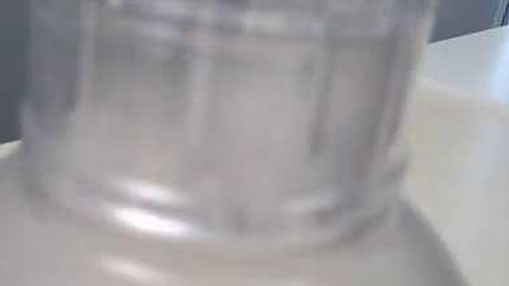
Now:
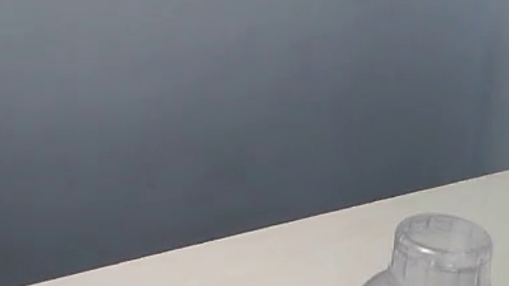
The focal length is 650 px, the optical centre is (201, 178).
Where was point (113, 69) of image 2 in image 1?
out of view
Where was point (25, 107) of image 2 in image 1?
out of view
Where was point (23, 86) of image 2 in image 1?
out of view
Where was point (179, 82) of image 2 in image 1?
out of view
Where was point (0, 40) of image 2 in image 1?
out of view
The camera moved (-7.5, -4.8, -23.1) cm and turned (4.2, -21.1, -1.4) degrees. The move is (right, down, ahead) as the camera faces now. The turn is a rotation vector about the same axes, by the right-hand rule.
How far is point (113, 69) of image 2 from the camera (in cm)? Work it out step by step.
In image 1: out of view, so can't triangulate
Estimated depth: about 92.4 cm
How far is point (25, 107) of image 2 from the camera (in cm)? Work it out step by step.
In image 1: out of view, so can't triangulate
Estimated depth: about 89.6 cm
